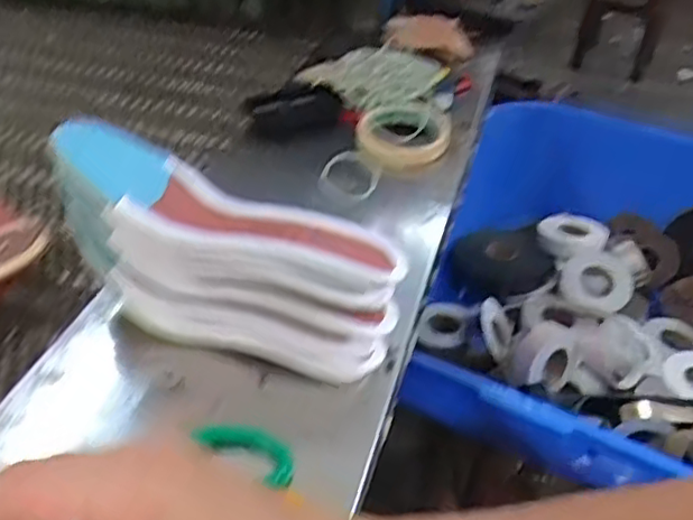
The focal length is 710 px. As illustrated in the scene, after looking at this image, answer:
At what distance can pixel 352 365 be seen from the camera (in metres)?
0.463

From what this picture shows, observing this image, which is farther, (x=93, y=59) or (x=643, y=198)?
(x=643, y=198)

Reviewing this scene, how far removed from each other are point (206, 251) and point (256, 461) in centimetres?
13.1

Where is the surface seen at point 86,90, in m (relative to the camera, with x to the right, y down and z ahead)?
(-0.315, -0.206, 0.859)

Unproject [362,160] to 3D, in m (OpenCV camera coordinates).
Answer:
(0.016, -0.098, 0.702)

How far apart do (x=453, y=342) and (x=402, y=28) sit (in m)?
0.427

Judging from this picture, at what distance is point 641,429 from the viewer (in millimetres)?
669

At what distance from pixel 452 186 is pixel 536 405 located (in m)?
0.236

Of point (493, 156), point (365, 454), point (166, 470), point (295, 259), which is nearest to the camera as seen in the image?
point (166, 470)

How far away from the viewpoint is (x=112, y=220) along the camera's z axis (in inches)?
16.79

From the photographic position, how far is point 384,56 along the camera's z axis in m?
0.851

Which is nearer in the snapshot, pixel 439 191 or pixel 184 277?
pixel 184 277

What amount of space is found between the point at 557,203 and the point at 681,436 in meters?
0.681

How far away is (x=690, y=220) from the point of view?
92.3 centimetres

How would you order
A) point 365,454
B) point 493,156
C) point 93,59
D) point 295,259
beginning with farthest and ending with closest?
point 493,156
point 93,59
point 365,454
point 295,259

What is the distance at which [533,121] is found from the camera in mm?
1038

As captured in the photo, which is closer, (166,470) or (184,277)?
(166,470)

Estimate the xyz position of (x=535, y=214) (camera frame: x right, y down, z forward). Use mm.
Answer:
(350, -84, 1313)

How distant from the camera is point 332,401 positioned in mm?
492

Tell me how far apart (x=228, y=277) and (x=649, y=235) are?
0.692 metres

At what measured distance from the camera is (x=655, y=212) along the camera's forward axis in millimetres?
1268

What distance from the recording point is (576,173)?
45.65 inches

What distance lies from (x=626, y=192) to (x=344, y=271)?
2.990 ft
